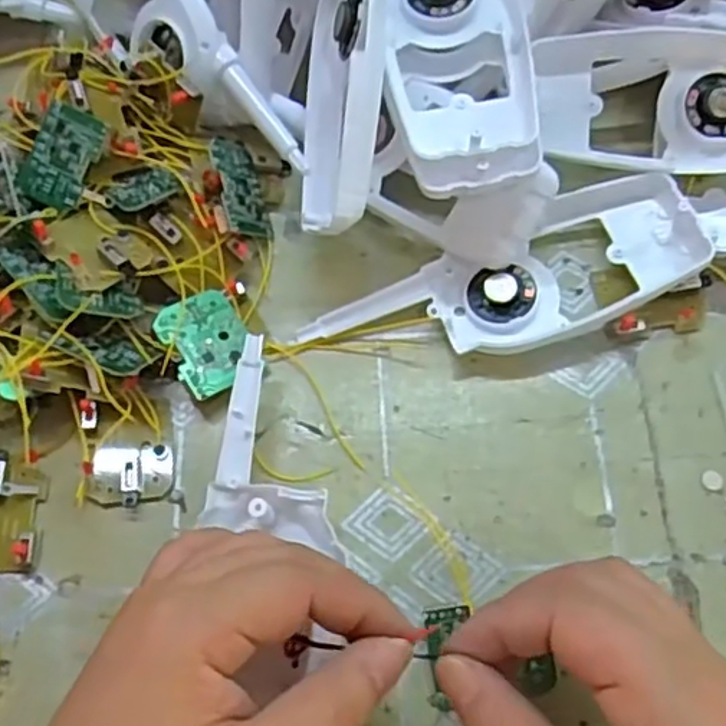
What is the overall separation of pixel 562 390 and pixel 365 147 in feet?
0.408

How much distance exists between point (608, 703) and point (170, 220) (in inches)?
9.71

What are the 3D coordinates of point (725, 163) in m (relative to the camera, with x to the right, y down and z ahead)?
(0.154, -0.085, 0.348)

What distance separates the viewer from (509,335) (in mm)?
335

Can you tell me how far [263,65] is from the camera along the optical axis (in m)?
0.368

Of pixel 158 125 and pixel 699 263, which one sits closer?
pixel 699 263

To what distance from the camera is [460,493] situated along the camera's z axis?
319 mm

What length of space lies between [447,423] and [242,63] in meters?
0.182

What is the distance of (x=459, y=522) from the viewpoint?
0.314m

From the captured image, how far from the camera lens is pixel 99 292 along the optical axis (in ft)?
1.086

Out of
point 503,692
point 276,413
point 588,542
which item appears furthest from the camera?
point 276,413

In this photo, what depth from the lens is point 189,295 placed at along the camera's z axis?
13.55 inches

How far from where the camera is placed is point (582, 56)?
0.354 meters

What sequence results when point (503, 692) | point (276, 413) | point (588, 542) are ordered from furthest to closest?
point (276, 413) > point (588, 542) > point (503, 692)

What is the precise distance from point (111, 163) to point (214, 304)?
76 mm

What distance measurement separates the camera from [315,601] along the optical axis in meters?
0.227

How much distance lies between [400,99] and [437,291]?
0.261 ft

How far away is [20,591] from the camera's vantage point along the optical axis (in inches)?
12.26

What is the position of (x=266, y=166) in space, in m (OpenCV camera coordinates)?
(-0.044, -0.091, 0.377)

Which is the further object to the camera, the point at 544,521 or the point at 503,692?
the point at 544,521

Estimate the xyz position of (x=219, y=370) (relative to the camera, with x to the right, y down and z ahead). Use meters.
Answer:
(-0.059, 0.003, 0.335)

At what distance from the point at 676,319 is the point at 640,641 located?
16.7 cm
